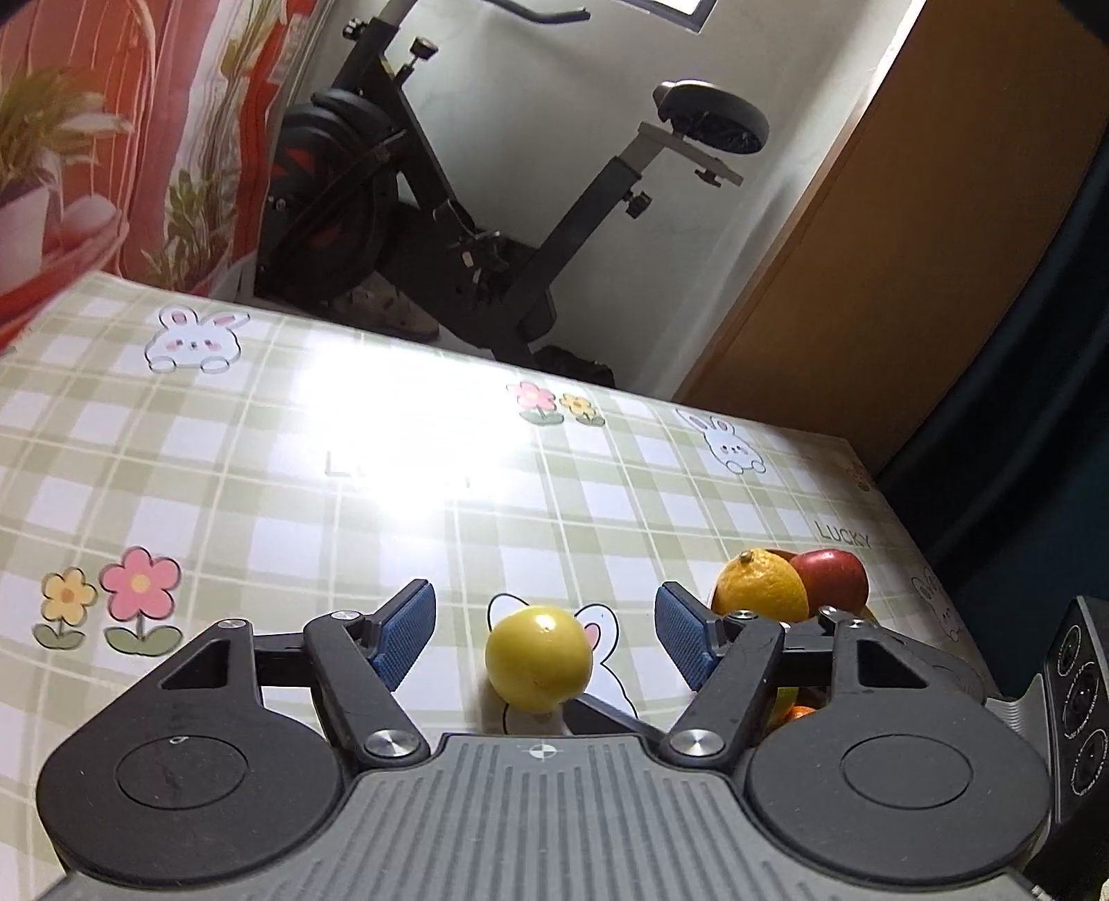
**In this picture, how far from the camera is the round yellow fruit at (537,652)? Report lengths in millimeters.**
194 mm

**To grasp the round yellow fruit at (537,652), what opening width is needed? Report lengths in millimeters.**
44 mm

